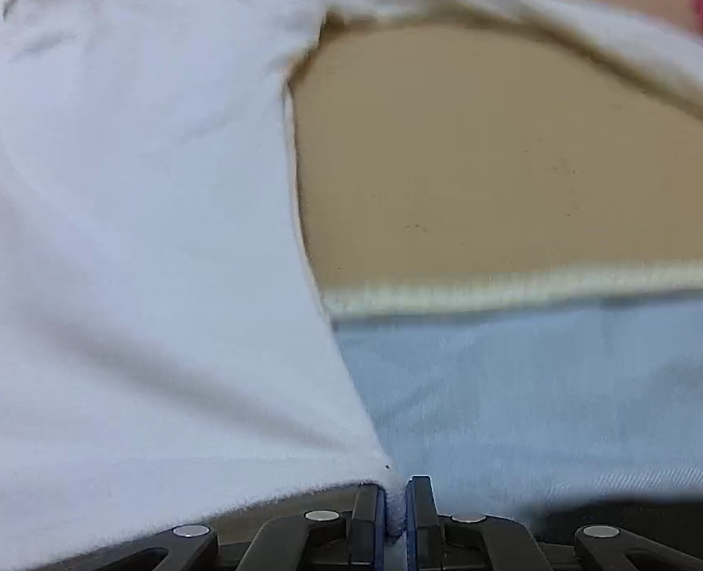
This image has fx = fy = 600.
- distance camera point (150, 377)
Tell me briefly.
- Its depth is about 24.7cm.
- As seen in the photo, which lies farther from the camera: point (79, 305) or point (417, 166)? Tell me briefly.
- point (417, 166)
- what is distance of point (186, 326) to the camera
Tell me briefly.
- Depth: 25.6cm.
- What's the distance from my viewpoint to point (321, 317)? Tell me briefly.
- That's 25.6cm.
